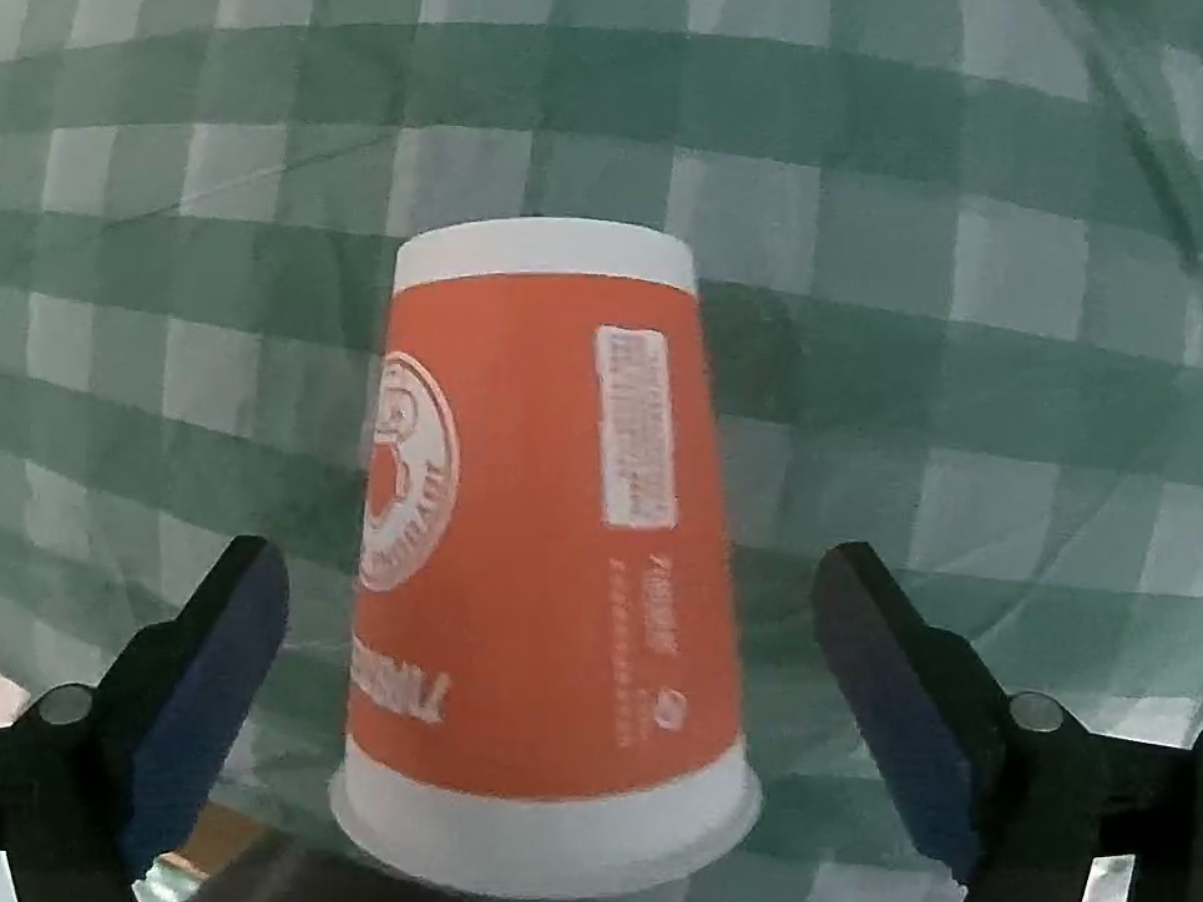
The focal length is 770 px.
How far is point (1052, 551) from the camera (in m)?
0.156
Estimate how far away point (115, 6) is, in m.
0.211
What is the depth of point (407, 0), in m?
0.188
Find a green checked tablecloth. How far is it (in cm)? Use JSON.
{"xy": [830, 106], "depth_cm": 16.6}
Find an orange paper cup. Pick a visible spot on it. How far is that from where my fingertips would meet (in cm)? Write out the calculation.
Where the fingertips would meet: at (561, 567), depth ≈ 12.9 cm
Orange paper cup: at (544, 542), depth ≈ 11.5 cm
Ahead = object depth − fingertip depth = 11.5 − 12.9 = -1.4 cm
Right of the fingertips ≈ -0.3 cm
Down from the fingertips ≈ -0.8 cm
Total distance = √(ahead² + right² + down²) = √((-1.4)² + (-0.3)² + (-0.8)²) = 1.6 cm
